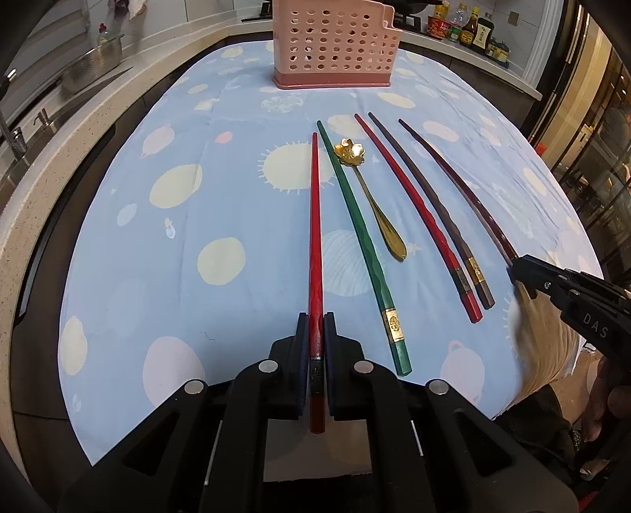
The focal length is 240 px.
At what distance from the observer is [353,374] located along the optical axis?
7.0 cm

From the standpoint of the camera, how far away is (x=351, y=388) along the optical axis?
6.7 cm

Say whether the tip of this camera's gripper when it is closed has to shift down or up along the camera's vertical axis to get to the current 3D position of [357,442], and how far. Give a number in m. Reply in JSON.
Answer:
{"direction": "down", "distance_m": 0.063}

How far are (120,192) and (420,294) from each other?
273 millimetres

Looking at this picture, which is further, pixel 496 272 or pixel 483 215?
pixel 483 215

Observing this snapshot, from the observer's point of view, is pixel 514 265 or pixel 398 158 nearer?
pixel 514 265

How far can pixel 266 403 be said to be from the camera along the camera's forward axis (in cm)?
6.1

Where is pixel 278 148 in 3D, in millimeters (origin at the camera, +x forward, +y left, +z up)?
(203, 34, 98)

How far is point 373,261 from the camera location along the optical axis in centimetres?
15.1

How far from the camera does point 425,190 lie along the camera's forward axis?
7.35 inches

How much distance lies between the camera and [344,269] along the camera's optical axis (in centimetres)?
14.9

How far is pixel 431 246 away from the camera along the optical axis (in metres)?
0.161

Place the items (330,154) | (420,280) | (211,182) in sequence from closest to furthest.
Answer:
(420,280), (211,182), (330,154)

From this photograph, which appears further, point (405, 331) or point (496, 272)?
point (496, 272)

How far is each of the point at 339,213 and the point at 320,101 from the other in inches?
7.13

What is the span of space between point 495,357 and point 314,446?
127 millimetres

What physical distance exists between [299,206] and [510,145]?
1.209 feet

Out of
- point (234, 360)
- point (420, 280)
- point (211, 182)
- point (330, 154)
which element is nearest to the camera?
point (234, 360)

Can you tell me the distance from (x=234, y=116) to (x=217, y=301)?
8.34 inches

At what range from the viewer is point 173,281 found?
13.7cm

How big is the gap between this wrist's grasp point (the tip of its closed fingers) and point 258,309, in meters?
0.033

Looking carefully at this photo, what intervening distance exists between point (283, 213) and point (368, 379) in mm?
127

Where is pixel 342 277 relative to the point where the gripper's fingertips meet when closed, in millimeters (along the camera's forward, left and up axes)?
(15, -16, 22)

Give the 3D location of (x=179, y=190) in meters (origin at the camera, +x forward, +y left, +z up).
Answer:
(0.175, 0.114, 0.054)

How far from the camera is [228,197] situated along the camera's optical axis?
0.565 feet

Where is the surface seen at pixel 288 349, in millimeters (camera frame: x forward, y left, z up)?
(87, 11, -35)

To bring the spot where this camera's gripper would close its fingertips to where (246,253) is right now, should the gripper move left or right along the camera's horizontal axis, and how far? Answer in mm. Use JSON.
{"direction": "left", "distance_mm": 44}
